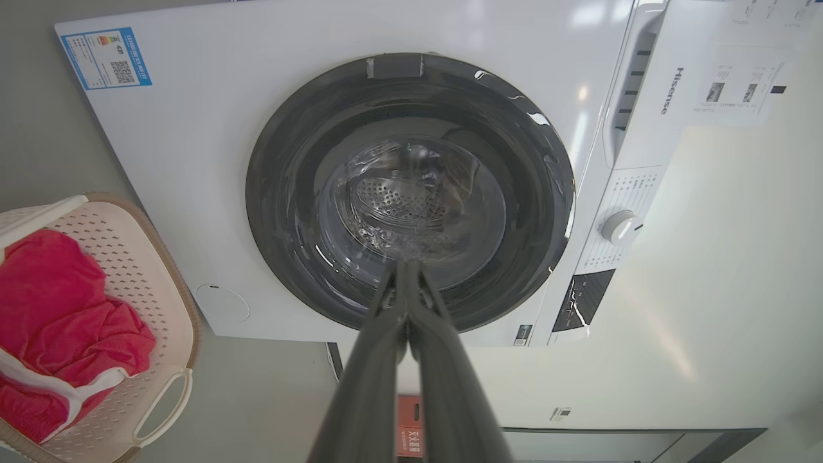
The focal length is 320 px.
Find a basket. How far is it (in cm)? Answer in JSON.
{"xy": [95, 217], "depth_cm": 38.6}
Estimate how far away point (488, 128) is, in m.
0.414
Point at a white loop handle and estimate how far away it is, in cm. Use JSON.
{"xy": [184, 373], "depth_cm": 45.8}
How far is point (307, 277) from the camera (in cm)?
55.8
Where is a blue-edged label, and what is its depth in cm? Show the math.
Location: (104, 50)
Opposite edges: (102, 31), (109, 87)
Span in the image = sqrt((109 - 102)^2 + (87 - 31)^2) = 56 px
True span: about 7.2 cm
Distance = focal length * true span / span in the image = 320 * 7.2 / 56 = 41.1 cm
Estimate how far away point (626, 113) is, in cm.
40.4
